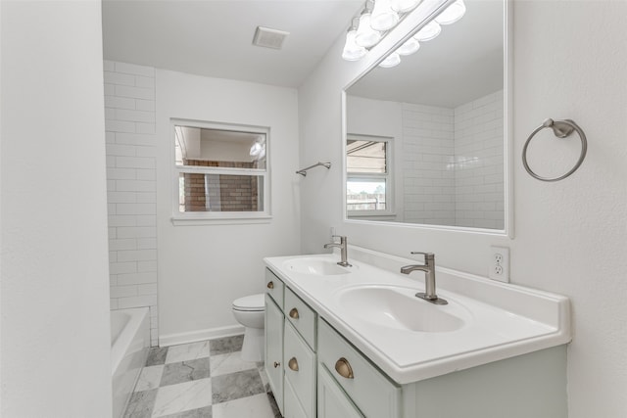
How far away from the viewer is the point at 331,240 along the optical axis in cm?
215

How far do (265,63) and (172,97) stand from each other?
875 mm

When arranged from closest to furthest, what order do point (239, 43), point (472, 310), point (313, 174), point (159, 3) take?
point (472, 310), point (159, 3), point (239, 43), point (313, 174)

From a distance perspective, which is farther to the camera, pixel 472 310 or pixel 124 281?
pixel 124 281

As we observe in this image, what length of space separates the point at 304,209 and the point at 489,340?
2.14m

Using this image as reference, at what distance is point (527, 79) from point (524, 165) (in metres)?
0.27

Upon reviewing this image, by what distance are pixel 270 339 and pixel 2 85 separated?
1.57m

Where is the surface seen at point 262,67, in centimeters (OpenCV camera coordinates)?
(-44, -122, 243)

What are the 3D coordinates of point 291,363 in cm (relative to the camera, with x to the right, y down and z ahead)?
(-10, 69, 126)

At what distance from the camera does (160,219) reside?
2441 mm

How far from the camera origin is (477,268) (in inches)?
40.1

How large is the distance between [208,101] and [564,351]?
9.22 feet

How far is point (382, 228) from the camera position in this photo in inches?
61.6

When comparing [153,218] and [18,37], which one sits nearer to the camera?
[18,37]

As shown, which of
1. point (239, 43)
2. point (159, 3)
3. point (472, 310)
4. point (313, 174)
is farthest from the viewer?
point (313, 174)

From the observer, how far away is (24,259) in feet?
1.87

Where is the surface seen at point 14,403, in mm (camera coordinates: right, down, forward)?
(-553, 360, 521)

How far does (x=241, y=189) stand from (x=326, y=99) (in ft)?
3.98

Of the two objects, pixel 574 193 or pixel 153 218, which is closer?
pixel 574 193

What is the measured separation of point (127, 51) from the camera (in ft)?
7.05

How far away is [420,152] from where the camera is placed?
1.37 meters

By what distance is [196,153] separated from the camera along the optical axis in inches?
105

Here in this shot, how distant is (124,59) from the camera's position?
226cm
